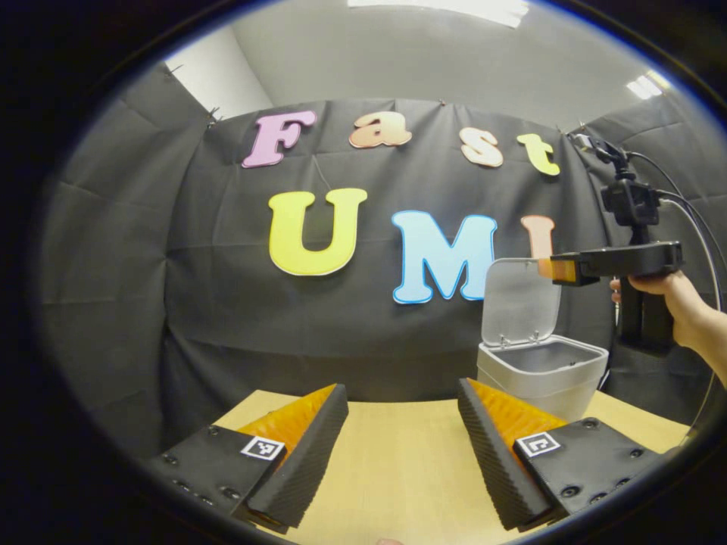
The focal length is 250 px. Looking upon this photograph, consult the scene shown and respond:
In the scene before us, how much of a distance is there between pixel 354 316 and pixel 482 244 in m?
0.52

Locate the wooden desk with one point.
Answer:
[401,468]

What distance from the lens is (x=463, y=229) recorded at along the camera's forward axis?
2.561ft

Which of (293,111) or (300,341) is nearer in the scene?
(300,341)

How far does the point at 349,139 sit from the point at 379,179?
26.1cm

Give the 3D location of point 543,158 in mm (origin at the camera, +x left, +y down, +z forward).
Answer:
(-869, -668, 834)

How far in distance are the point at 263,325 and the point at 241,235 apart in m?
0.37

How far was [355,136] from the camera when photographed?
85.5 centimetres

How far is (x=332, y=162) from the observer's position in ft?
2.75

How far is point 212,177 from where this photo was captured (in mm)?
842

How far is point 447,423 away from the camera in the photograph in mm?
523

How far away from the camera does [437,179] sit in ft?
2.69

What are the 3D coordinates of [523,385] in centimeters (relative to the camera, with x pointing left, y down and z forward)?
(-22.6, 18.7, 25.7)

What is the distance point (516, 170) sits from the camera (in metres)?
0.83

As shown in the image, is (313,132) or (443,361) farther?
(313,132)

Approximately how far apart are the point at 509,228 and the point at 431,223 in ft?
1.08

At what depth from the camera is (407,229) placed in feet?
2.56
